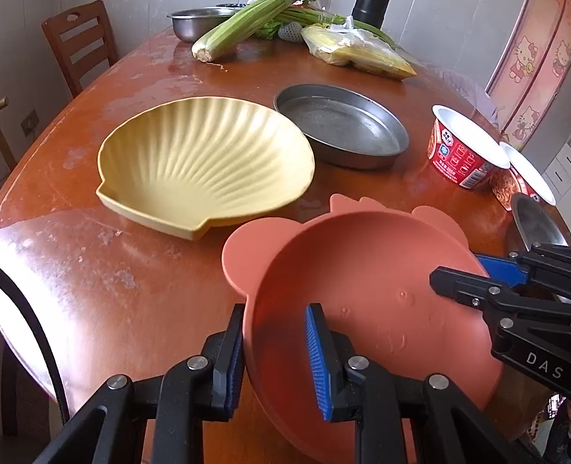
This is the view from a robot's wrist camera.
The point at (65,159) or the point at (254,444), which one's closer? The point at (254,444)
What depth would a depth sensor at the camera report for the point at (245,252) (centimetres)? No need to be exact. 12 cm
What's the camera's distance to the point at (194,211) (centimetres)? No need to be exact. 16 cm
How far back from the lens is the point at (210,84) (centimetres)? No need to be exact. 29 cm
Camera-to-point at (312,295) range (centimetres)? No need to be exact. 14 cm
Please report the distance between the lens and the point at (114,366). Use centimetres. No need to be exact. 10 cm
